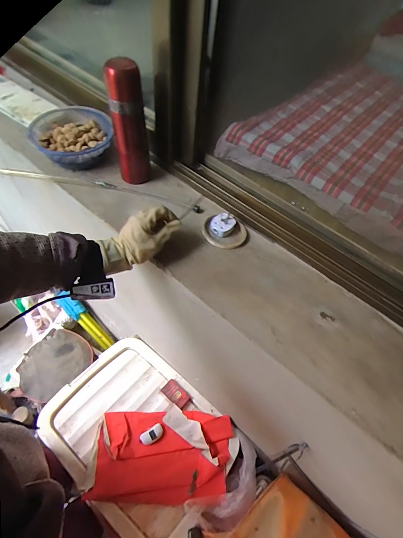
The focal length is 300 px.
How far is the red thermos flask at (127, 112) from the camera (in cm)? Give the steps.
Endpoints: (118, 57), (139, 184)
True span ≈ 25.6 cm
Span in pixels = √((139 - 118)² + (184 - 57)²) = 129 px
Distance from the camera = focal length × true span / span in pixels = 300 × 25.6 / 129 = 59.5 cm
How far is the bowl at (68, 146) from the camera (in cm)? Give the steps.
Endpoints: (27, 135), (113, 135)
True span ≈ 20.0 cm
Span in pixels = 113 - 27 = 86 px
Distance from the camera = focal length × true span / span in pixels = 300 × 20.0 / 86 = 69.8 cm
